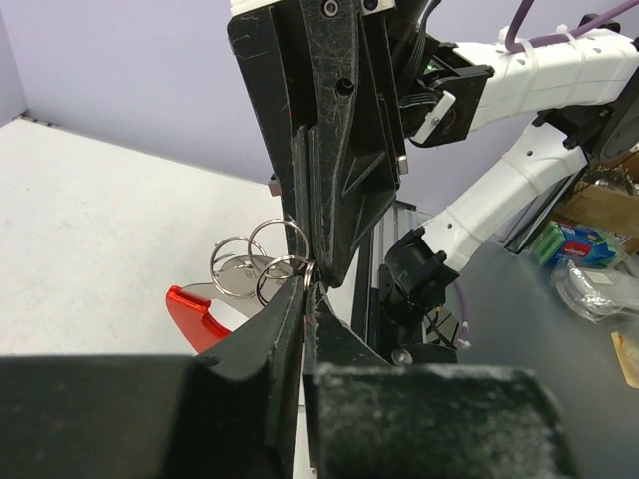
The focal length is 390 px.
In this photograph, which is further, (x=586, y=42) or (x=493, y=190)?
(x=493, y=190)

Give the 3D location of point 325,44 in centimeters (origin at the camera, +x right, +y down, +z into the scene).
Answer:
(0.3, -7.9, 15.5)

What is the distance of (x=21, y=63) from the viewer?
739 mm

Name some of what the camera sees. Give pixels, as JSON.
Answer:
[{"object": "key", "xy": [195, 310]}, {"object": "keyring", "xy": [257, 263]}]

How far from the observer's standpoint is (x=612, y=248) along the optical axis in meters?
0.749

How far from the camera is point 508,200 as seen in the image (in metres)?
0.454

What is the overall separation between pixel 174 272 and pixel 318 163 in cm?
46.4

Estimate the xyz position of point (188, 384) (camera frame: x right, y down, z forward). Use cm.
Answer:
(-1.1, 1.2, 3.3)

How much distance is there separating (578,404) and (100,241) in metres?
0.741

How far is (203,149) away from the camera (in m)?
0.806

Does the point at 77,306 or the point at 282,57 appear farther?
the point at 77,306

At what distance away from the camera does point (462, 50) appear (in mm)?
304

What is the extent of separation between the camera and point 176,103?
0.749 metres

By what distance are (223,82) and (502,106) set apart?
53.5 centimetres

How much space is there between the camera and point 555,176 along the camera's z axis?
1.417 ft

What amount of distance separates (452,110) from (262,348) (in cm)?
26.6

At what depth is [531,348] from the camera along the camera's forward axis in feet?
2.041

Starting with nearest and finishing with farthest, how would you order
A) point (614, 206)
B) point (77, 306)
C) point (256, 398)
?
point (256, 398), point (77, 306), point (614, 206)
